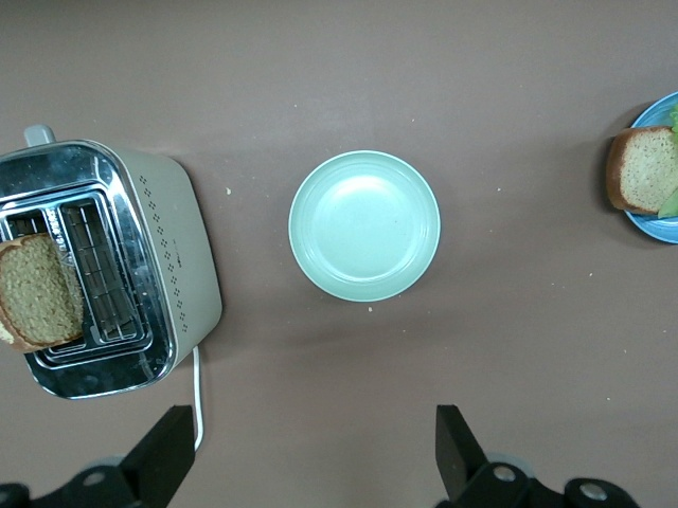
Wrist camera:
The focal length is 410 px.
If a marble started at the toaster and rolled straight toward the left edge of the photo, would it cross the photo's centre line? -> No.
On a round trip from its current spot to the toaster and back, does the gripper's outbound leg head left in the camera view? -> Yes.
